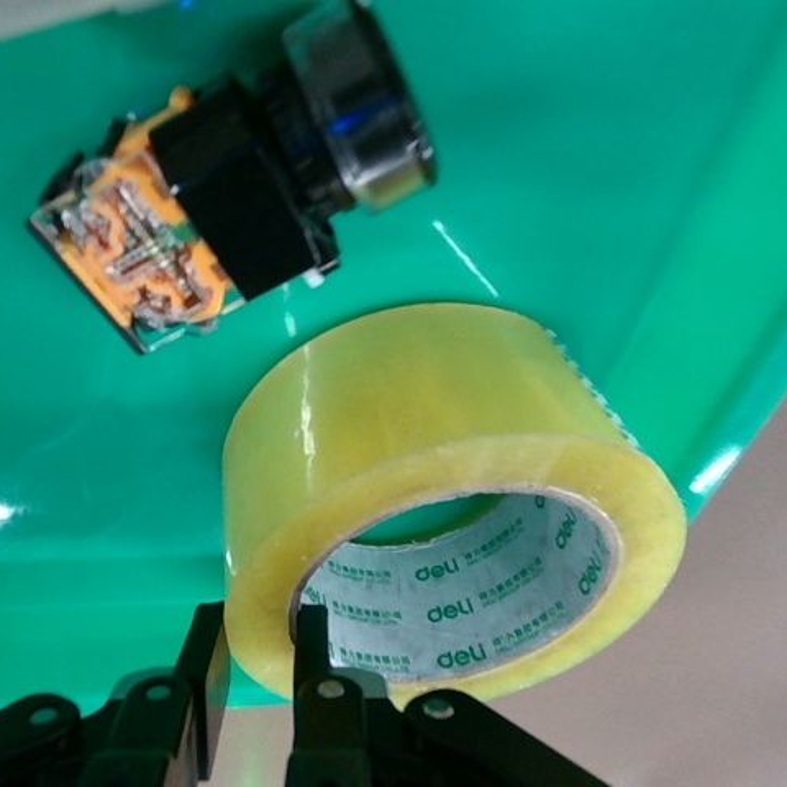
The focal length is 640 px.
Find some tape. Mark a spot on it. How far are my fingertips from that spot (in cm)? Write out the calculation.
Where the fingertips would meet: pixel (262, 640), depth ≈ 16.4 cm
Tape: pixel (433, 482), depth ≈ 12.5 cm
Forward = object depth - fingertip depth = 12.5 - 16.4 = -3.9 cm
Right of the fingertips ≈ 3.6 cm
Down from the fingertips ≈ -4.6 cm
Total distance = sqrt(forward^2 + right^2 + down^2) = sqrt((-3.9)^2 + 3.6^2 + (-4.6)^2) = 7.0 cm
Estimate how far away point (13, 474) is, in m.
0.176
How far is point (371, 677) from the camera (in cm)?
14.8
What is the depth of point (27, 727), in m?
0.106
